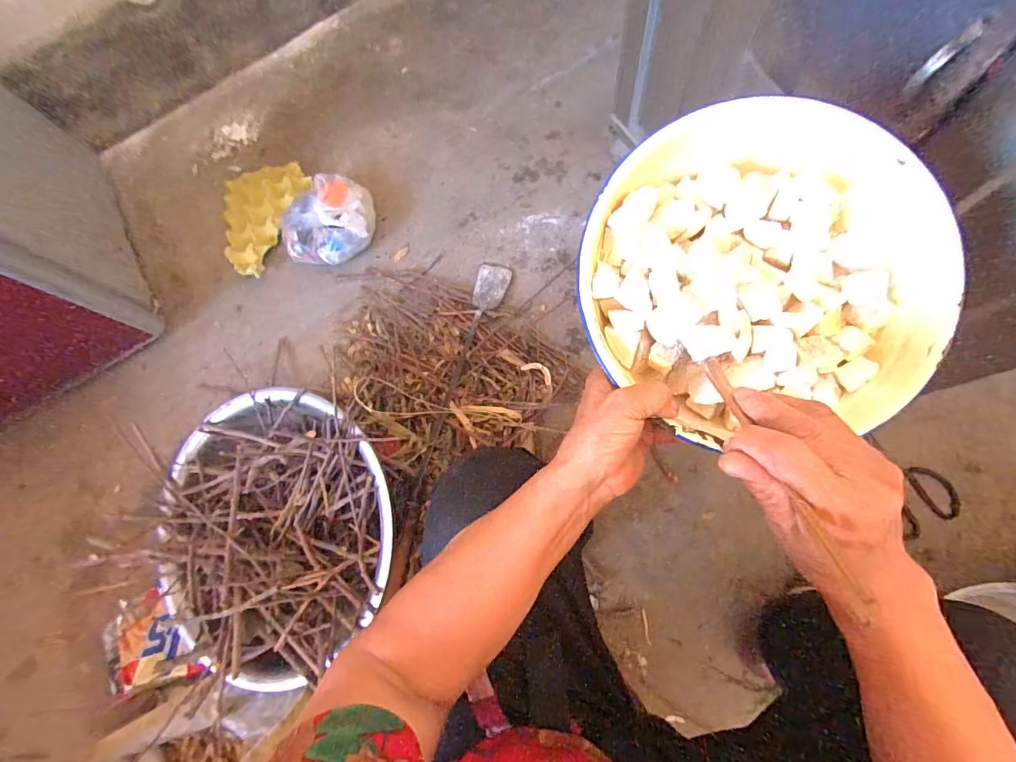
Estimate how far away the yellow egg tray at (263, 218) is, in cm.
96.0
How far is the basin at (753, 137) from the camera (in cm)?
33.2
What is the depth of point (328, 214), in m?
0.863
